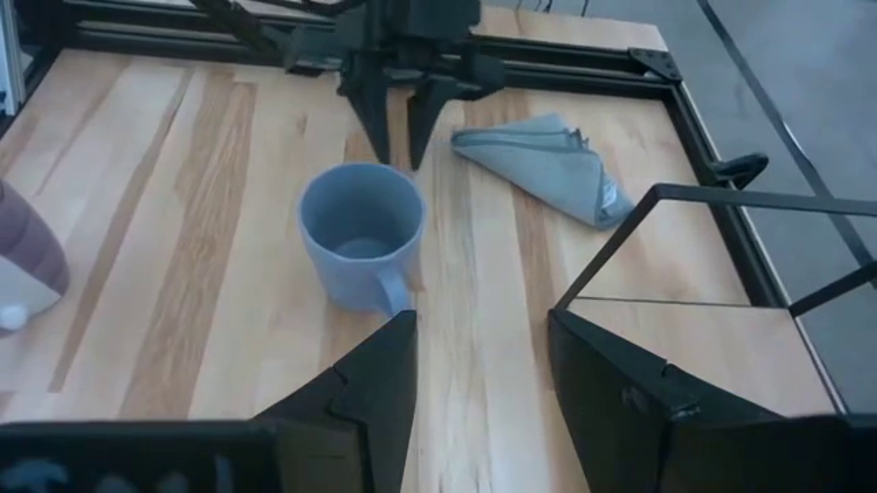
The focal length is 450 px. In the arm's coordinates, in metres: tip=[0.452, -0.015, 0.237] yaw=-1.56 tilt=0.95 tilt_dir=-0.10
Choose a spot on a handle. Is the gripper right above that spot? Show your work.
Handle: pixel (391, 296)
Where the gripper would land: (402, 464)
Error right in the picture ≈ -0.018 m
Error up in the picture ≈ 0.094 m
Picture right, in the arm's axes = (cos(yaw), sin(yaw)) = (cos(-1.56), sin(-1.56)) = (0.011, -1.000)
Picture up, in the arm's axes = (-sin(yaw), cos(yaw)) = (1.000, 0.011)
Move = error right × picture right + error up × picture up = -0.018 × (0.011, -1.000) + 0.094 × (1.000, 0.011) = (0.094, 0.019) m
Goal = tip + move = (0.452, -0.015) + (0.094, 0.019) = (0.546, 0.004) m
Distance to move = √(0.094² + 0.019²) = 0.096 m
Lined up (within 0.02 m)? 0.096 ≥ 0.02, so no
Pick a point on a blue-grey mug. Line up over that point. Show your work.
Blue-grey mug: pixel (361, 206)
Where the gripper would land: (402, 464)
Error right in the picture ≈ -0.047 m
Error up in the picture ≈ 0.181 m
Picture right, in the arm's axes = (cos(yaw), sin(yaw)) = (cos(-1.56), sin(-1.56)) = (0.011, -1.000)
Picture up, in the arm's axes = (-sin(yaw), cos(yaw)) = (1.000, 0.011)
Move = error right × picture right + error up × picture up = -0.047 × (0.011, -1.000) + 0.181 × (1.000, 0.011) = (0.180, 0.049) m
Goal = tip + move = (0.452, -0.015) + (0.180, 0.049) = (0.632, 0.034) m
Distance to move = √(0.180² + 0.049²) = 0.187 m
Lined up before moving (within 0.02 m)? 0.187 ≥ 0.02, so no
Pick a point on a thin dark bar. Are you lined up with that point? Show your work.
Thin dark bar: pixel (820, 300)
Where the gripper would land: (402, 464)
Error right in the picture ≈ 0.318 m
Error up in the picture ≈ 0.114 m
Picture right, in the arm's axes = (cos(yaw), sin(yaw)) = (cos(-1.56), sin(-1.56)) = (0.011, -1.000)
Picture up, in the arm's axes = (-sin(yaw), cos(yaw)) = (1.000, 0.011)
Move = error right × picture right + error up × picture up = 0.318 × (0.011, -1.000) + 0.114 × (1.000, 0.011) = (0.117, -0.317) m
Goal = tip + move = (0.452, -0.015) + (0.117, -0.317) = (0.569, -0.332) m
Distance to move = √(0.117² + (-0.317)²) = 0.338 m
Lined up (within 0.02 m)? 0.338 ≥ 0.02, so no
